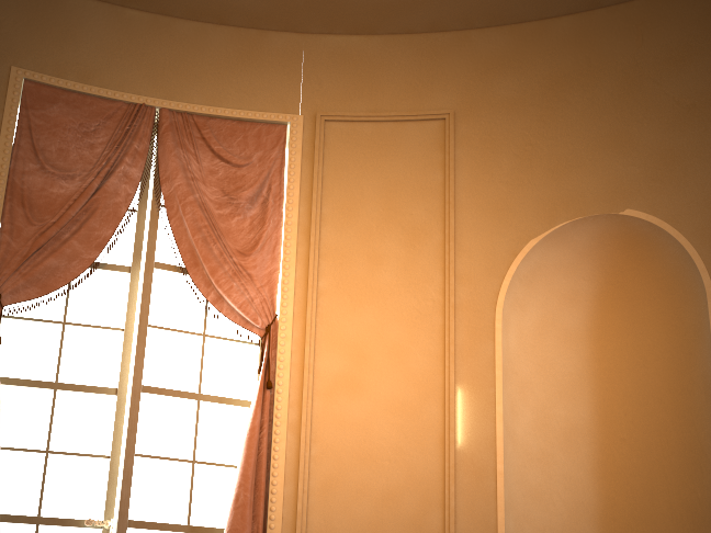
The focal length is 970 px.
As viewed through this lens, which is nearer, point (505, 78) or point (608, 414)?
point (608, 414)

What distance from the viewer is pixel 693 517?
4.22 meters

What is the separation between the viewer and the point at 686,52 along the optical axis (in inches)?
184

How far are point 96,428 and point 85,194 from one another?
1087 millimetres

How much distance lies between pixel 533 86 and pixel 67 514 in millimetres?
3036

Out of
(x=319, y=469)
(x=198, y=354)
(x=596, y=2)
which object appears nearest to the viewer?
(x=319, y=469)

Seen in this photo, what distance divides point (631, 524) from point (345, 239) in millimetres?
1897

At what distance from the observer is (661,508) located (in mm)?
4366

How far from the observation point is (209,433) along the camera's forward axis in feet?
14.9

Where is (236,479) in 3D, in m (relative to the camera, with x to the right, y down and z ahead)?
(-0.53, 0.94, 4.23)

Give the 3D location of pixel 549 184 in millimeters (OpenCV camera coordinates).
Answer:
(924, -387, 4711)

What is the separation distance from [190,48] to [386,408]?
2.13 m

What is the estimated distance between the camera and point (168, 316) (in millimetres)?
4646

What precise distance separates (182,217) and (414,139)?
122cm

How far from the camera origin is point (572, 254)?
4768mm

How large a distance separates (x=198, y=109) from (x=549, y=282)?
6.41ft

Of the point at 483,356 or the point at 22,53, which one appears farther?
the point at 22,53

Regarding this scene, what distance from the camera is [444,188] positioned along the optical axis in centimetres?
483

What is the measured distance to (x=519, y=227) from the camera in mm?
4670

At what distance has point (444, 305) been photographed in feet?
15.1

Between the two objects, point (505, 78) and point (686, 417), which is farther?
point (505, 78)

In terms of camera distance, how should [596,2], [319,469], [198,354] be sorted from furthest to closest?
[596,2] → [198,354] → [319,469]

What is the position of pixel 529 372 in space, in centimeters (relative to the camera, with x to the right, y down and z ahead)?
(83, 51, 465)
